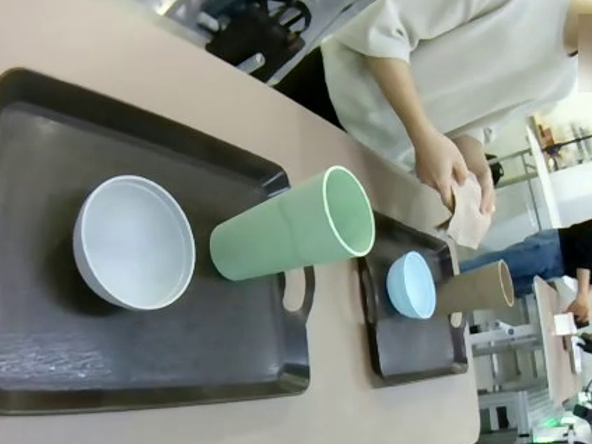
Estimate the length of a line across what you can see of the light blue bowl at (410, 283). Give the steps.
True span ≈ 11.2 cm
Edge pixels: (404, 255), (417, 318)
Apparent span = √((417 − 404)² + (318 − 255)²) = 64 px
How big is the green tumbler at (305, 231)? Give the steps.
True span ≈ 18.3 cm
Edge pixels: (222, 273), (366, 201)
Apparent span = √((366 − 222)² + (273 − 201)²) = 161 px
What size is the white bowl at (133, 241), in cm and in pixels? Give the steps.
True span ≈ 12.1 cm
Edge pixels: (133, 177), (133, 308)
Apparent span = 308 − 177 = 131 px
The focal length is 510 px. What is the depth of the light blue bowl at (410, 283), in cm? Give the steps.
Distance from the camera = focal length × true span / apparent span = 510 × 11.2 / 64 = 89.2 cm
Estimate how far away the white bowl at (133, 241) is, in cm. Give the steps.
Distance from the camera = focal length × true span / apparent span = 510 × 12.1 / 131 = 47.1 cm
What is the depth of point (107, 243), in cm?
44.8
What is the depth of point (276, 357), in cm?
64.5
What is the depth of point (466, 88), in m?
0.920
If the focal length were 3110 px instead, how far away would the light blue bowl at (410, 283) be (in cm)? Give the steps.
Distance from the camera = focal length × true span / apparent span = 3110 × 11.2 / 64 = 544.2 cm
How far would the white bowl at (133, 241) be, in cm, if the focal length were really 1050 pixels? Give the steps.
Distance from the camera = focal length × true span / apparent span = 1050 × 12.1 / 131 = 97.0 cm
